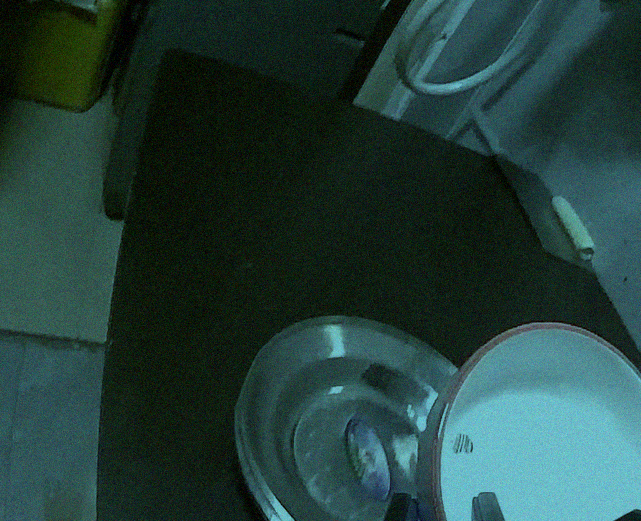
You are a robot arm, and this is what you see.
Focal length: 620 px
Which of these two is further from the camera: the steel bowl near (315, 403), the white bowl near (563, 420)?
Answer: The steel bowl is further away.
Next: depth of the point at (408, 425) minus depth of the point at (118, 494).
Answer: by 87 mm
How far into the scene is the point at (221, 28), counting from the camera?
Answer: It's 1215 mm away.
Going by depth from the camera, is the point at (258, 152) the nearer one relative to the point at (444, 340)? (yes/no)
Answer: no
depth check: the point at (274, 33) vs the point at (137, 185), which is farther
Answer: The point at (274, 33) sits farther back.
